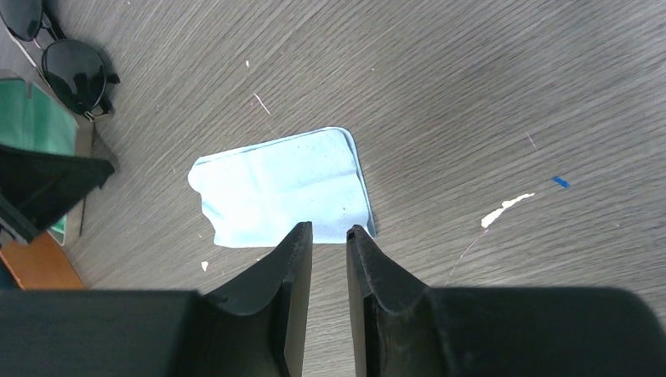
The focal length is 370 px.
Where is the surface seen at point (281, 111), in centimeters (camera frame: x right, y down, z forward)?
(-3.1, -4.6, 22.0)

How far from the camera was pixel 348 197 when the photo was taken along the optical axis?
216 mm

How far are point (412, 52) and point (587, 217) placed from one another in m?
0.11

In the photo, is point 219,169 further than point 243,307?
Yes

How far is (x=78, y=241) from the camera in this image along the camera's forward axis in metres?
0.40

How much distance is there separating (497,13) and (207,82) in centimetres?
17.4

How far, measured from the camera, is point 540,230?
173 mm

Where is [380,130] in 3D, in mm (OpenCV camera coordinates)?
(25, -31, 195)

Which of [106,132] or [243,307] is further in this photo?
[106,132]

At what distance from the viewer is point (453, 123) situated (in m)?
0.18

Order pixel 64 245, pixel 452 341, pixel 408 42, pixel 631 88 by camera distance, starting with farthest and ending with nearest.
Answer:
pixel 64 245
pixel 408 42
pixel 631 88
pixel 452 341

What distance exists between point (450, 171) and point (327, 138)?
2.77 inches

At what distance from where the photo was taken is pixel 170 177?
0.947 feet

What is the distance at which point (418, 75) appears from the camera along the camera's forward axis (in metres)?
0.18

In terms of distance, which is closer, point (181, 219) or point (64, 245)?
point (181, 219)

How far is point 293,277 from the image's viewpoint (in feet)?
0.30

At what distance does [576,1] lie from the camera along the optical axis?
0.14 metres

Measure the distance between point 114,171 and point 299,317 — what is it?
277mm

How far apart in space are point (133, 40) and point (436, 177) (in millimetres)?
231

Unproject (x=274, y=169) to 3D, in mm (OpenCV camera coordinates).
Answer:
(-38, -12, 236)

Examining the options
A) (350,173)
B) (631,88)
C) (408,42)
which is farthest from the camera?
(350,173)

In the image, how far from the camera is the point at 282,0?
19.7 centimetres

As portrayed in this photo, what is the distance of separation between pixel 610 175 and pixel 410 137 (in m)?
0.09
